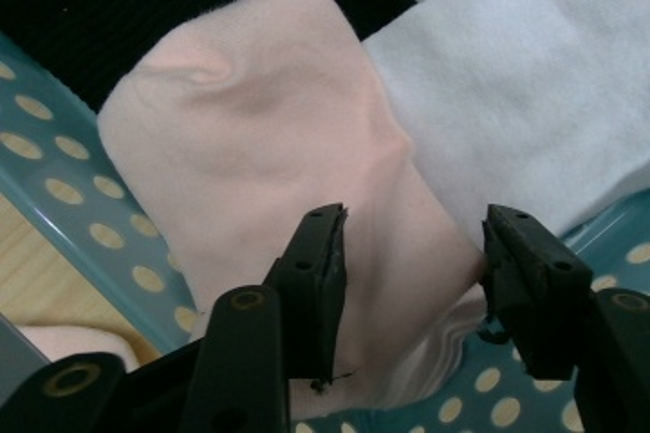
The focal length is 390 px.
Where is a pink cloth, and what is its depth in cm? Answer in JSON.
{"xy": [253, 136], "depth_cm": 11.2}
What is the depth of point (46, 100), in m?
0.116
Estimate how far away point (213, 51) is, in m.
0.107
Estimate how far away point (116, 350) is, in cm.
14.1
